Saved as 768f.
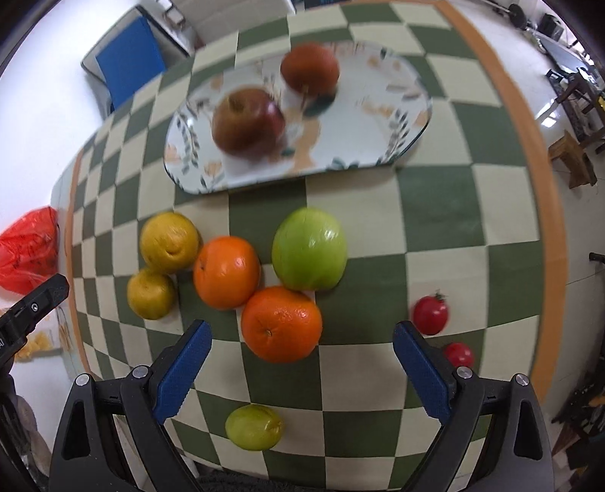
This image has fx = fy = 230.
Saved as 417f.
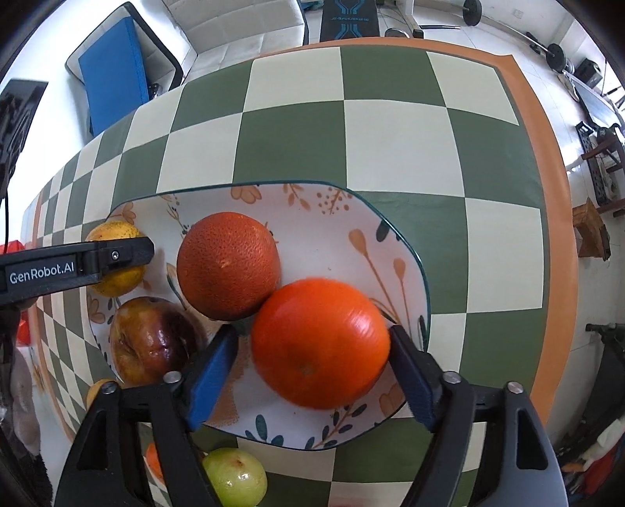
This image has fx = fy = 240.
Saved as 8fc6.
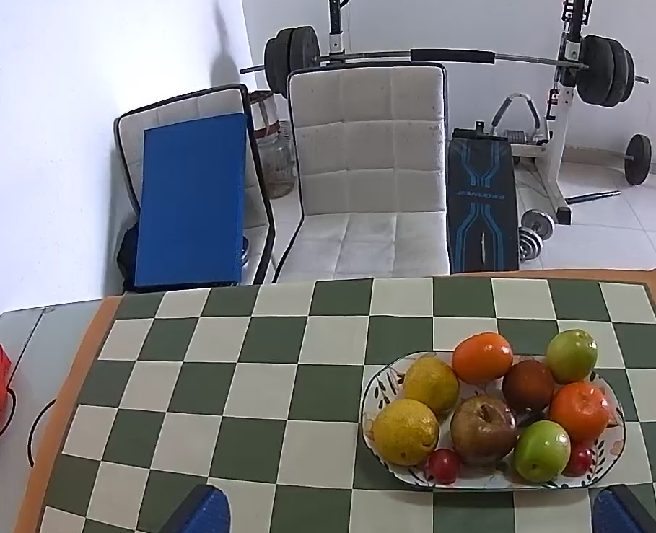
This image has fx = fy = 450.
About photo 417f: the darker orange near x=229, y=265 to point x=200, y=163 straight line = 11.5 centimeters
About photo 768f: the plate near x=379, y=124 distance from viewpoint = 17.8 centimeters
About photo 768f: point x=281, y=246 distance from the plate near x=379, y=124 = 13.6 centimeters
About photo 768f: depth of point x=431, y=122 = 17.4 centimeters
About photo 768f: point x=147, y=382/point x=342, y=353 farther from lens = Point x=342, y=353
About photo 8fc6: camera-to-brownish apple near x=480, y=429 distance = 34.4 centimeters
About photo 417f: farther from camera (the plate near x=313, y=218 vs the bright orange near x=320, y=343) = The plate
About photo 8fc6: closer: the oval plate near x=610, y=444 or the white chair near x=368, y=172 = The oval plate
